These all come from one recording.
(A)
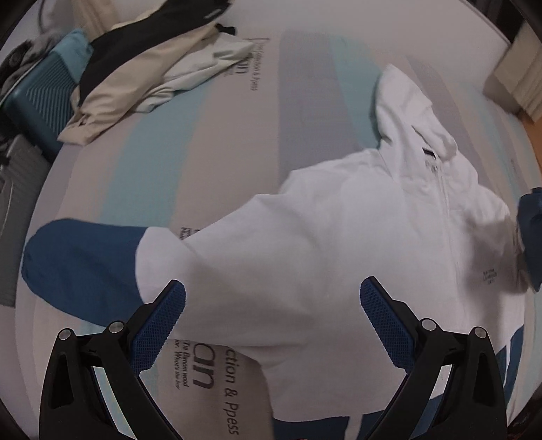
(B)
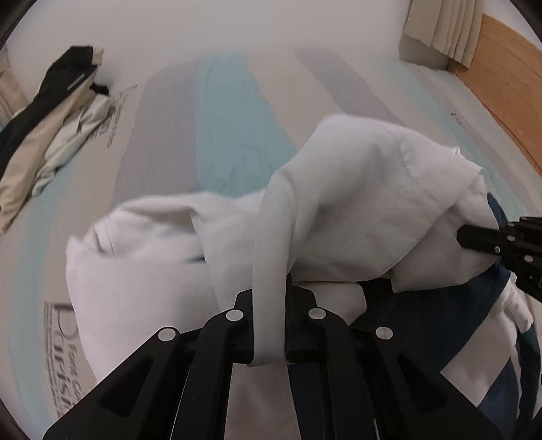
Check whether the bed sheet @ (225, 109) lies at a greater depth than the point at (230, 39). no
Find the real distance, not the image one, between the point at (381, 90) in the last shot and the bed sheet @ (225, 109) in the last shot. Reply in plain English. The real-world distance between the point at (381, 90) in the last shot and the bed sheet @ (225, 109) in the last shot is approximately 36.9 cm.
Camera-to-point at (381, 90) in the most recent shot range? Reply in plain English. The point at (381, 90) in the most recent shot is at a depth of 39.9 cm.
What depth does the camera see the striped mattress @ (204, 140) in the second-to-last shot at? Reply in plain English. The depth of the striped mattress @ (204, 140) in the second-to-last shot is 32.9 cm.
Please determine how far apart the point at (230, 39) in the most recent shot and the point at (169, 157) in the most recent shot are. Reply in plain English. The distance separating the point at (230, 39) in the most recent shot and the point at (169, 157) in the most recent shot is roughly 55.1 cm.
